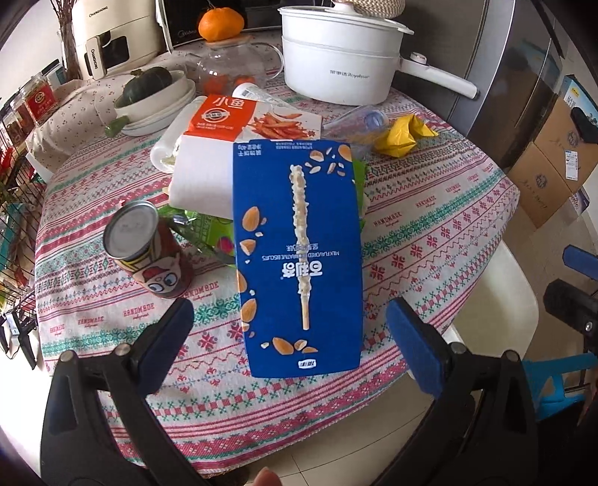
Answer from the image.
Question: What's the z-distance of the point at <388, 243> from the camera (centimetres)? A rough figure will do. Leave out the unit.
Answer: 23

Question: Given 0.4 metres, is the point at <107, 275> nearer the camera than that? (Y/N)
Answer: Y

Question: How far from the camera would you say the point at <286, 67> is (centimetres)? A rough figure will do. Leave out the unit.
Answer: 34

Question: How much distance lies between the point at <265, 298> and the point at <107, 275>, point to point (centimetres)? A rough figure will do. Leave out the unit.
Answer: 19

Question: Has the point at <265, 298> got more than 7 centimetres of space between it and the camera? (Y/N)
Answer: Y

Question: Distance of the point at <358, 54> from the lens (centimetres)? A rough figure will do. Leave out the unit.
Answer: 26

